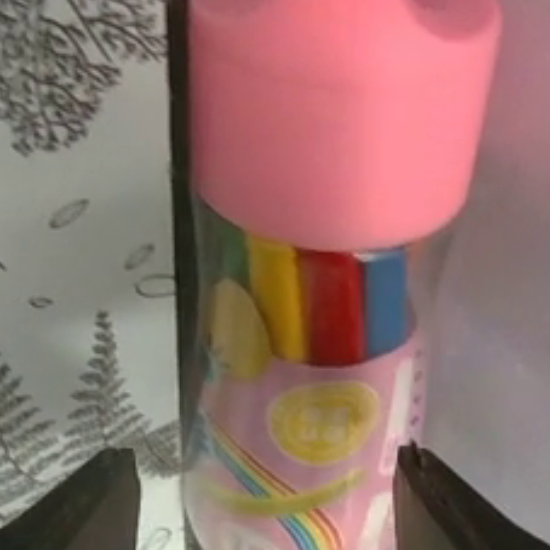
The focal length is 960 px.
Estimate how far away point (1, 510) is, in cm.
16.0
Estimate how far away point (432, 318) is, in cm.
17.0
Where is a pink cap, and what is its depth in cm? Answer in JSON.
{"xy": [345, 37], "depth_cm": 11.5}
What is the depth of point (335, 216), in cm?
13.0
